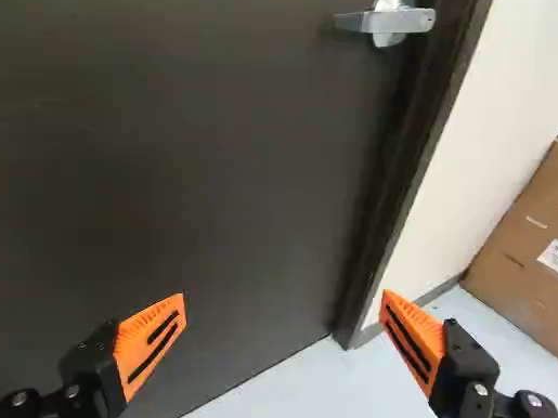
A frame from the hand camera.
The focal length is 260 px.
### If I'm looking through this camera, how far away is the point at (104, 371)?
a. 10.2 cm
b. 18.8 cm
a

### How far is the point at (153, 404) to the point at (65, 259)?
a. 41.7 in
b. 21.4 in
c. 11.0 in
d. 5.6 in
b

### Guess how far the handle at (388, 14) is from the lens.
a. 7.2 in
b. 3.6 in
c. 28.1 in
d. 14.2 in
d

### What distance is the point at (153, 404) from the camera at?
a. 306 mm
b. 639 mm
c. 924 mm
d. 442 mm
b

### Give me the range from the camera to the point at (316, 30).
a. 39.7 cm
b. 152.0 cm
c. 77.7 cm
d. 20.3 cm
a

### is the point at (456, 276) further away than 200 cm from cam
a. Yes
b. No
b

